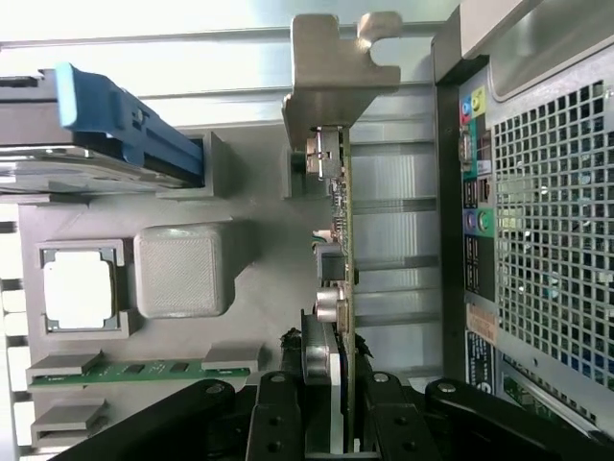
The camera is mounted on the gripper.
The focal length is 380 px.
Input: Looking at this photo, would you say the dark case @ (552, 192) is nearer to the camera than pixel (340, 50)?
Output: Nope.
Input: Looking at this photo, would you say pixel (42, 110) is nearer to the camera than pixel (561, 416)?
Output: Yep.
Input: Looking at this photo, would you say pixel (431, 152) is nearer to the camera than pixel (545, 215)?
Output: Nope.
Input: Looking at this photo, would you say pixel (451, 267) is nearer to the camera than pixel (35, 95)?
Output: Nope.
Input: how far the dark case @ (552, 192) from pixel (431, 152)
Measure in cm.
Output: 10.8 cm.
